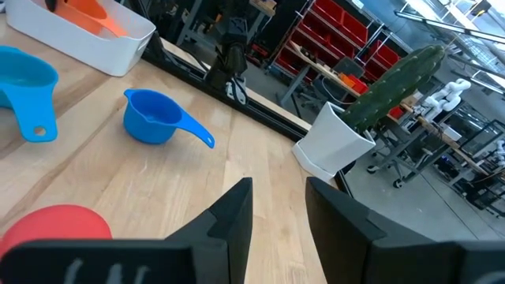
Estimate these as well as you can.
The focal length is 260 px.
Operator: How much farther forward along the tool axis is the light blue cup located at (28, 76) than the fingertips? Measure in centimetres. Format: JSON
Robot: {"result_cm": 22.1}
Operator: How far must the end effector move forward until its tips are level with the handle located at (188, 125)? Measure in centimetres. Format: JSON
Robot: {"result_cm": 26.3}
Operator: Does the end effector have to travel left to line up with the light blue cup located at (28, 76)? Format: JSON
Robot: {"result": true}
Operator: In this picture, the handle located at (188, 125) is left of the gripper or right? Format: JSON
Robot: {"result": "left"}
